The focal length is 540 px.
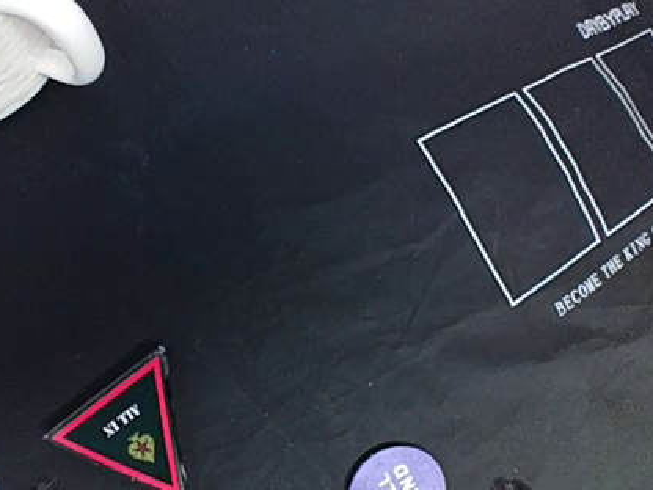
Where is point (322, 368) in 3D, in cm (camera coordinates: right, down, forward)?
(-0.1, 5.5, 23.3)

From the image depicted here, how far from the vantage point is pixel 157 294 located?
0.227 metres

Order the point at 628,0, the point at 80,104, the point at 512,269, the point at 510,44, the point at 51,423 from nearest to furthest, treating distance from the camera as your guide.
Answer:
the point at 51,423, the point at 80,104, the point at 512,269, the point at 510,44, the point at 628,0

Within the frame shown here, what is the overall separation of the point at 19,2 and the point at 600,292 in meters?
0.312

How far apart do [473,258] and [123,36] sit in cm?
21.2

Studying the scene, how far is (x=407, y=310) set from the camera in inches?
9.68

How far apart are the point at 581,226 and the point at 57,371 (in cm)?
27.5

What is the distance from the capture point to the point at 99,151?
0.236m

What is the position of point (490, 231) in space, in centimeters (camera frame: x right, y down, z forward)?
(8.3, -0.7, 26.2)

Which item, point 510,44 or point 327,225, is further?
point 510,44

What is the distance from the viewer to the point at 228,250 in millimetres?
237

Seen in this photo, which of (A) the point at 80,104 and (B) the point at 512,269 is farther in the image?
(B) the point at 512,269

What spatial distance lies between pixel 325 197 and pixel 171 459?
0.449ft

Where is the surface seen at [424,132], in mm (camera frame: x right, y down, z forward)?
(51, -57, 268)

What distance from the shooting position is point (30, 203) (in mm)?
225

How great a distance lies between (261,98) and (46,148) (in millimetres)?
109

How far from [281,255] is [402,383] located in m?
0.081

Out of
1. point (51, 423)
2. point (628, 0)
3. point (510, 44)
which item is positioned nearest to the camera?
point (51, 423)

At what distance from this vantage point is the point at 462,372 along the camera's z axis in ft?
0.801

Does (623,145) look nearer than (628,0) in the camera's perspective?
Yes

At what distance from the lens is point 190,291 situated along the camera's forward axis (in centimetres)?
23.0

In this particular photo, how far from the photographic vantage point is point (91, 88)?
0.794ft

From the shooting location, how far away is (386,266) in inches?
9.80
